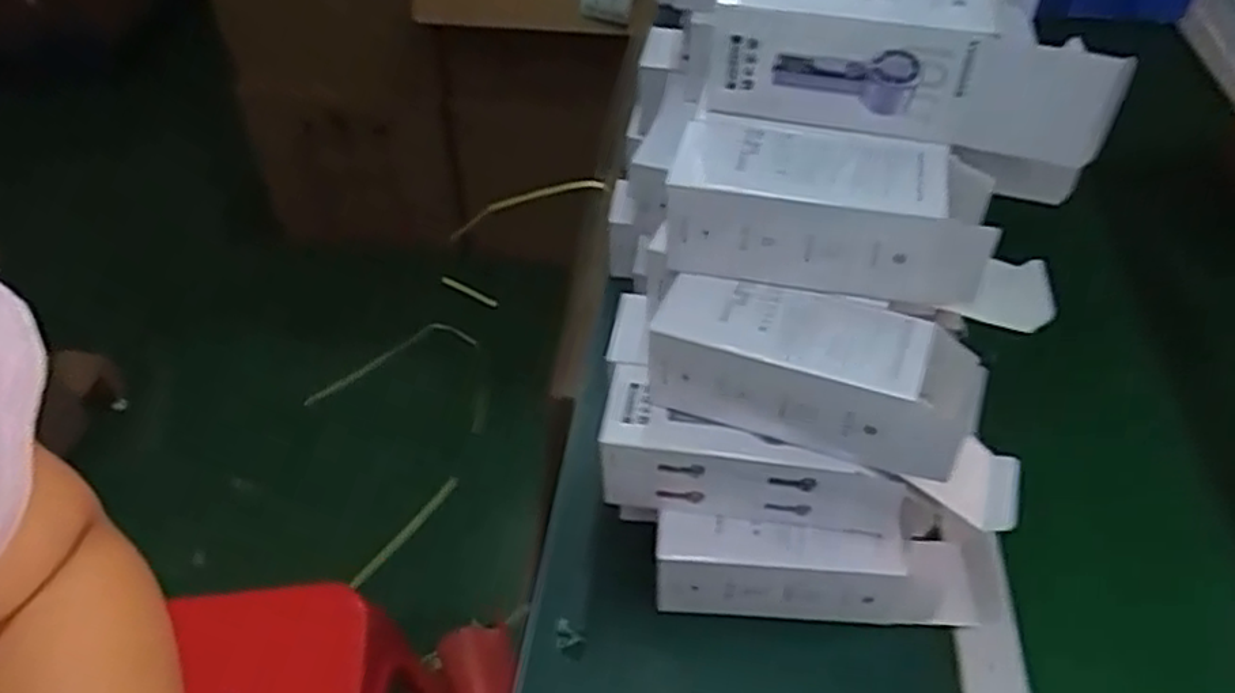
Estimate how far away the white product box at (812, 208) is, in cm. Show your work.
Opposite edges: (666, 187), (1000, 234)
Real size ≈ 21.6 cm
Size in pixels = sqrt((1000 - 666)^2 + (234 - 187)^2) = 337 px
Focal length ≈ 890 px
Distance = focal length * real size / size in pixels = 890 * 21.6 / 337 = 57.0 cm
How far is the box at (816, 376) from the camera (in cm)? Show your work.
Opposite edges: (649, 323), (979, 417)
Real size ≈ 21.9 cm
Size in pixels = sqrt((979 - 649)^2 + (417 - 323)^2) = 343 px
Distance = focal length * real size / size in pixels = 890 * 21.9 / 343 = 56.8 cm
